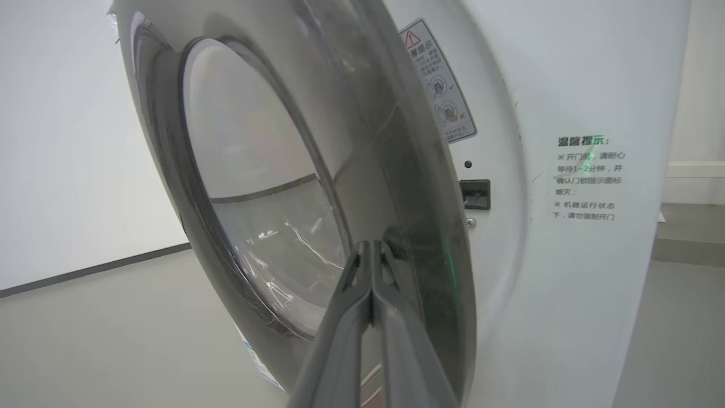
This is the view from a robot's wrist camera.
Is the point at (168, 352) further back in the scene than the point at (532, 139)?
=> yes
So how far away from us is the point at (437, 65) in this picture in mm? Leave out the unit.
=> 172
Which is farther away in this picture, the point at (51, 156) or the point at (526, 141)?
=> point at (51, 156)
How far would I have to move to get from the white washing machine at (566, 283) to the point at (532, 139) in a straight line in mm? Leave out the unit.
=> 87
